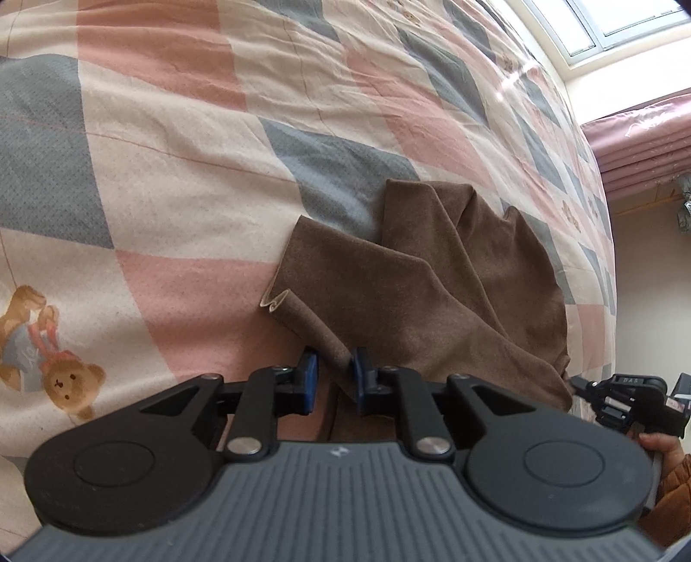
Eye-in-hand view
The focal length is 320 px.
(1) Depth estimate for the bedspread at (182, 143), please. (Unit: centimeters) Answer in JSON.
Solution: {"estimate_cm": 16.1}
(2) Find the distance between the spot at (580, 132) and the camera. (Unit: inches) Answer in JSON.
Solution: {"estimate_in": 32.7}
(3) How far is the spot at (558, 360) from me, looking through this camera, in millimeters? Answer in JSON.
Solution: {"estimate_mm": 355}
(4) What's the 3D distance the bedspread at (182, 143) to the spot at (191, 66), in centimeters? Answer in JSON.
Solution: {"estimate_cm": 7.4}
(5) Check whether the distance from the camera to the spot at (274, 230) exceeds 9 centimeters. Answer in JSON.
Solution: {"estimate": true}
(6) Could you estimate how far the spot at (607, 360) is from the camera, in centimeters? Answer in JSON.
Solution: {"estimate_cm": 51.2}
